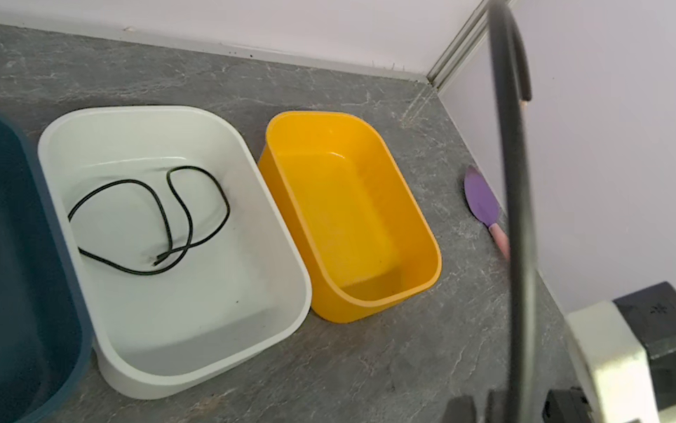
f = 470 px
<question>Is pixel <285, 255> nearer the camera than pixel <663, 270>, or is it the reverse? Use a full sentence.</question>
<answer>Of pixel <285, 255> and pixel <663, 270>, the camera is closer to pixel <285, 255>.</answer>
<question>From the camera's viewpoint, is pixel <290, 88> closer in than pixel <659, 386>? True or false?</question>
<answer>false</answer>
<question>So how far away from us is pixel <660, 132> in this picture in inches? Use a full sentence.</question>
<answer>Pixel <660, 132> is at a depth of 24.0 inches.</answer>
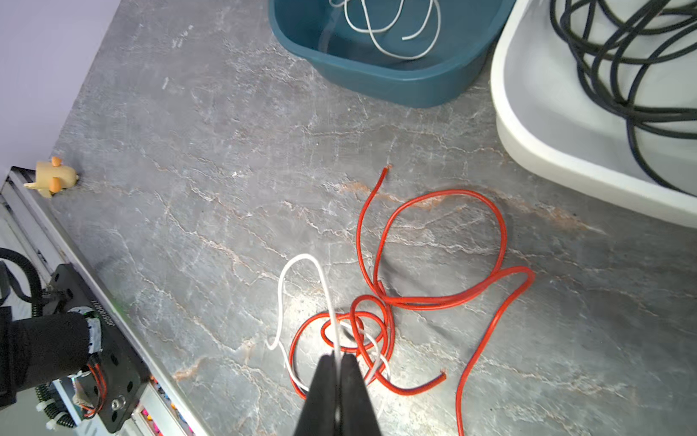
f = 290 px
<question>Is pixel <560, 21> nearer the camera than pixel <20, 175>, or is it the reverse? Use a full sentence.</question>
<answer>Of pixel <560, 21> and pixel <20, 175>, the camera is closer to pixel <560, 21>.</answer>
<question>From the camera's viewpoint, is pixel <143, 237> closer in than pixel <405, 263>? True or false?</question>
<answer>false</answer>
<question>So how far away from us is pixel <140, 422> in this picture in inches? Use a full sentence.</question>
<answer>Pixel <140, 422> is at a depth of 11.5 inches.</answer>
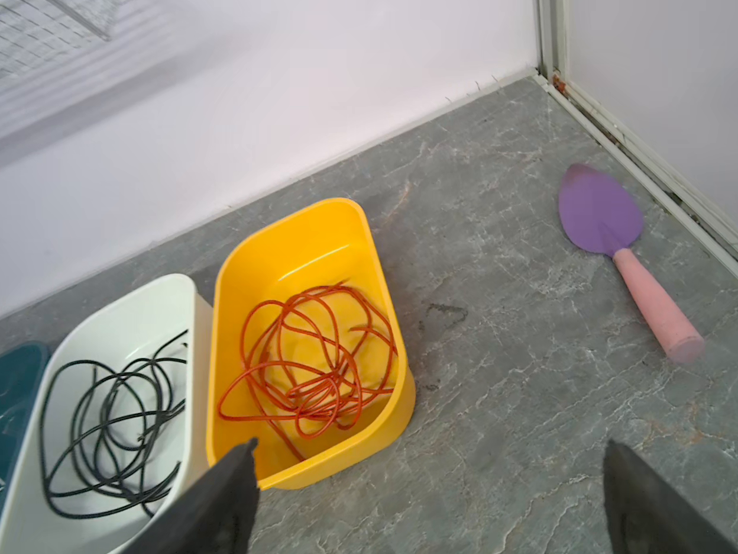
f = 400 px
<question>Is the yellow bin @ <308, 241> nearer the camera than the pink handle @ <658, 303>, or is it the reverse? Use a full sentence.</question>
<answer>Of the yellow bin @ <308, 241> and the pink handle @ <658, 303>, the camera is closer to the pink handle.</answer>
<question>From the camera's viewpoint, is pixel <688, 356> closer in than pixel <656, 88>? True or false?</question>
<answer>true</answer>
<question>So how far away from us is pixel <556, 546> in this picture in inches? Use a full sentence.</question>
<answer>Pixel <556, 546> is at a depth of 10.2 inches.</answer>
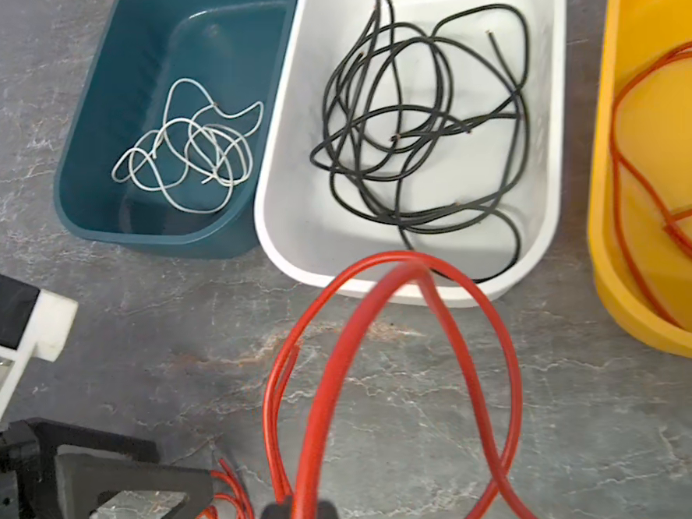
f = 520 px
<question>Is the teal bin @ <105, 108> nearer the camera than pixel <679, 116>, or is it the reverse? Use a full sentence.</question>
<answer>Of the teal bin @ <105, 108> and pixel <679, 116>, the camera is closer to pixel <679, 116>.</answer>
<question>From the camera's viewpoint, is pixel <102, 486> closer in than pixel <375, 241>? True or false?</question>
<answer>true</answer>
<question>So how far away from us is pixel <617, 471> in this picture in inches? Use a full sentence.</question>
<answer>Pixel <617, 471> is at a depth of 11.2 inches.</answer>
